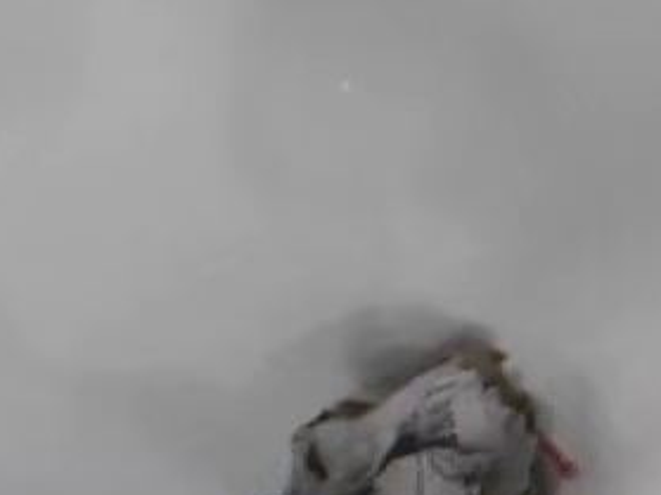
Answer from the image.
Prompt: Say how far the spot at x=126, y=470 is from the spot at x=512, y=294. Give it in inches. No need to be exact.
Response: 2 in

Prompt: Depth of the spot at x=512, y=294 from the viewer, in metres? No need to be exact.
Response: 0.13 m

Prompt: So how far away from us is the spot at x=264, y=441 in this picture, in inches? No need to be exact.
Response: 5 in

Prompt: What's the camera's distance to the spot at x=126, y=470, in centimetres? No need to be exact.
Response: 14 cm

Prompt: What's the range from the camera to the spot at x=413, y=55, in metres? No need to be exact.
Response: 0.12 m

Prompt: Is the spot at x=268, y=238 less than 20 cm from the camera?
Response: Yes

